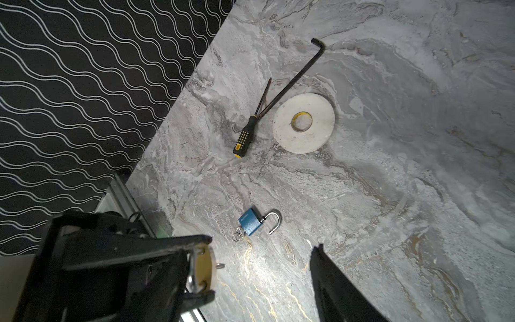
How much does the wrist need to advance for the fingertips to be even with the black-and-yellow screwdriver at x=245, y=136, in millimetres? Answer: 303 millimetres
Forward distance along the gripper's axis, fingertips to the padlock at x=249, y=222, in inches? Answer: 7.7 inches
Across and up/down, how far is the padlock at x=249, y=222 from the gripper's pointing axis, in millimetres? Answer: right 5 millimetres / down 175 millimetres
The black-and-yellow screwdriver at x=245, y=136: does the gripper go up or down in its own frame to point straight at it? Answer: down
